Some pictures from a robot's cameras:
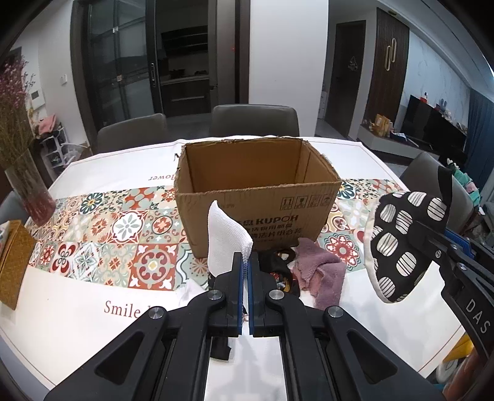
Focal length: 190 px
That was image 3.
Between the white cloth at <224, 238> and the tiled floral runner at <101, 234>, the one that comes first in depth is the white cloth.
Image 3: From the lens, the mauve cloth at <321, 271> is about 27.3 cm away.
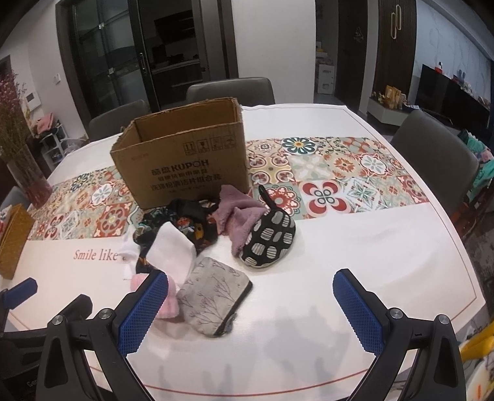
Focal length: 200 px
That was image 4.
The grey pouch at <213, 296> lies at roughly 24.6 cm from the camera.
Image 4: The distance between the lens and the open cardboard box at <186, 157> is 31.5 cm.
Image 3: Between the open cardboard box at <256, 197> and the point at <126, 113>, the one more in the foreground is the open cardboard box at <256, 197>.
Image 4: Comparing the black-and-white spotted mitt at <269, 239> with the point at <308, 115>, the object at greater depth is the point at <308, 115>.
